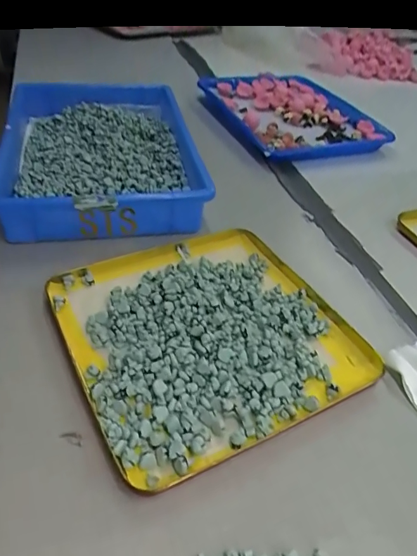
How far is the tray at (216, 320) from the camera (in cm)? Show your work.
Edges: (120, 473), (374, 350)
True size ≈ 26.1 cm
Size in the image = sqrt((374 - 120)^2 + (473 - 350)^2) = 282 px
Focal length ≈ 450 px
Depth = focal length * true size / size in the image = 450 * 26.1 / 282 = 41.6 cm
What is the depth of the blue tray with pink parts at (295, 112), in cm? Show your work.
Edges: (198, 81), (394, 139)
True size ≈ 36.5 cm
Size in the image = sqrt((394 - 198)^2 + (139 - 81)^2) = 204 px
Depth = focal length * true size / size in the image = 450 * 36.5 / 204 = 80.5 cm
